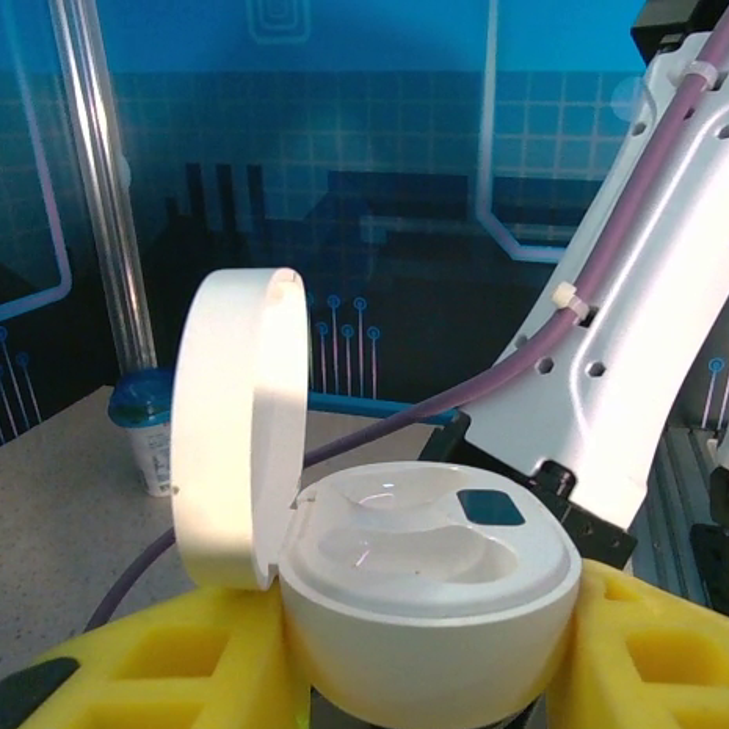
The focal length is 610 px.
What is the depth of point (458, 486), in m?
0.093
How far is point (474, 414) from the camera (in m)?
0.227
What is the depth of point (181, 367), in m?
0.060
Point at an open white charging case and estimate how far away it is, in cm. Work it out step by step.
Position in the image: (428, 573)
Endpoints: (177, 362), (533, 697)
Size in the image = sqrt((533 - 177)^2 + (697 - 362)^2) = 489 px
Real size ≈ 5.5 cm
Distance = focal length * real size / size in the image = 610 * 5.5 / 489 = 6.9 cm
